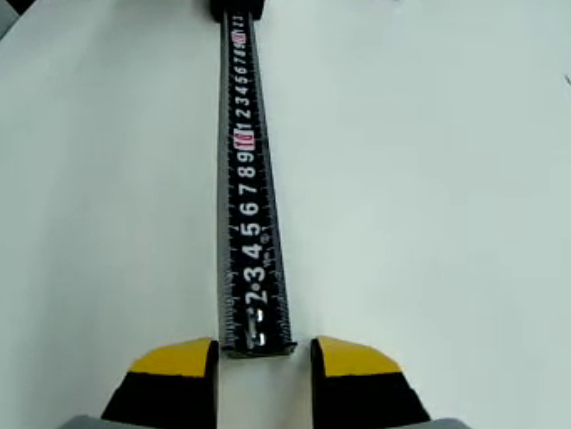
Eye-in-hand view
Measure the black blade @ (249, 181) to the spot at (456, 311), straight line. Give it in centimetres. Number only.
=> 11.1
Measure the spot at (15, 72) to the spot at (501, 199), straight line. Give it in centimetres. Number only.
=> 37.0
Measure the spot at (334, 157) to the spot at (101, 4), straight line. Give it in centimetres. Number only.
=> 29.0
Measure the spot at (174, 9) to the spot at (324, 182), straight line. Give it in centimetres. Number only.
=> 21.8
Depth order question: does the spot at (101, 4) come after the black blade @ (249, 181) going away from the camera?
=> Yes
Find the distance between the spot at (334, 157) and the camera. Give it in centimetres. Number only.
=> 18.2
